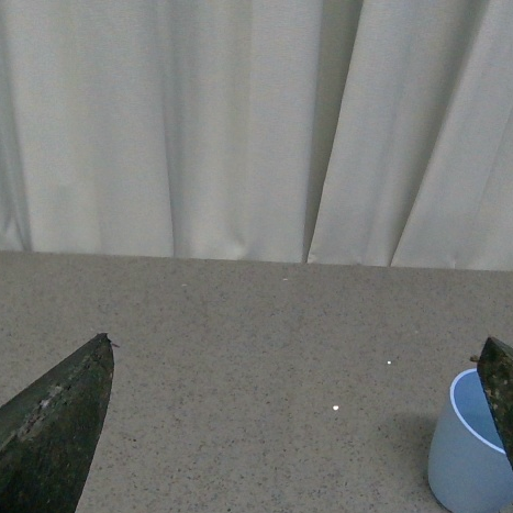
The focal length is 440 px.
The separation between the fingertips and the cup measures 31.2 centimeters.
